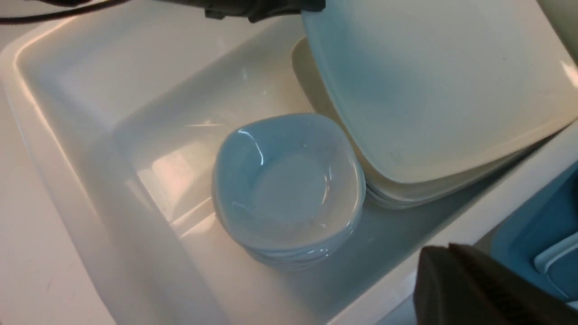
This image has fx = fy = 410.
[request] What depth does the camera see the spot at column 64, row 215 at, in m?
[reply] Depth: 0.325 meters.
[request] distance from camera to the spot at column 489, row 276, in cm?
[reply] Close to 9.2 centimeters.
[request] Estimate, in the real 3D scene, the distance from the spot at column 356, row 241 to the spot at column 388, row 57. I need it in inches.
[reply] Roughly 7.9 inches in a straight line.
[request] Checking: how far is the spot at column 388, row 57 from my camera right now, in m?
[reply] Looks like 0.445 meters.
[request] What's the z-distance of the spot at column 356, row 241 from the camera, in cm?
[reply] About 42.1 centimeters.
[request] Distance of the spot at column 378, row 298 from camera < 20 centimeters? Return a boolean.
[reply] false
